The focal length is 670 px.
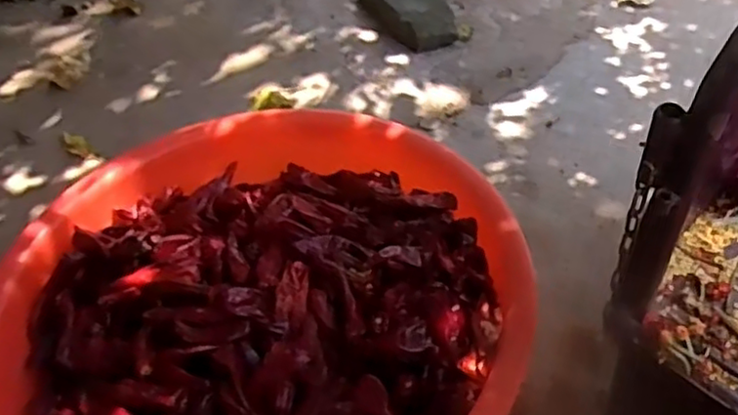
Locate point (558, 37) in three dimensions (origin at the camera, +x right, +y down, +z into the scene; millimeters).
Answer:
(395, -351, 1375)

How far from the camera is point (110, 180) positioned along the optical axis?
2.939 feet

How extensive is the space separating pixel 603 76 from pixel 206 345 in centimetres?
90.8

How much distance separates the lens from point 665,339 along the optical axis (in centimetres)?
42.6

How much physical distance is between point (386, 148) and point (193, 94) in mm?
533

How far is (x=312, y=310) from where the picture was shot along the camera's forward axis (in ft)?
2.415

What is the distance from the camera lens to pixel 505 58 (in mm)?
1326

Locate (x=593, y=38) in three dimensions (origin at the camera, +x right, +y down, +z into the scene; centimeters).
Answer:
(46.7, -35.1, 137.0)

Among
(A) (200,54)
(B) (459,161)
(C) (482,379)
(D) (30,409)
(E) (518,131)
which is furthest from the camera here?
(A) (200,54)

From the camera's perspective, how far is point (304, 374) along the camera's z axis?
68.8 cm

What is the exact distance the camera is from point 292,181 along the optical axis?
2.976ft

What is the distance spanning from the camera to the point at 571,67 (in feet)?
4.269

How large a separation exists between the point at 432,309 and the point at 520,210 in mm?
434

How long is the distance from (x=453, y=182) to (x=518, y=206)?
0.280 m

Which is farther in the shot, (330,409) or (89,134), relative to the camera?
(89,134)

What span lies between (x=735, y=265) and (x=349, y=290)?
396 mm

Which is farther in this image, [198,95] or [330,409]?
[198,95]

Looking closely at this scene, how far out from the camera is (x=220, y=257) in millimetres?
802

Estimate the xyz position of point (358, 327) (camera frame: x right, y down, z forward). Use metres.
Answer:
(-0.009, 0.127, 0.712)

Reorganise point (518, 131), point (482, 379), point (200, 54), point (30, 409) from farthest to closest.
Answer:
point (200, 54)
point (518, 131)
point (30, 409)
point (482, 379)

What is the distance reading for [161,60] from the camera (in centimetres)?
135.4

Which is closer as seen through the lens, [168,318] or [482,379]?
[482,379]

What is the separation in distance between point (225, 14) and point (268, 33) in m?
0.115
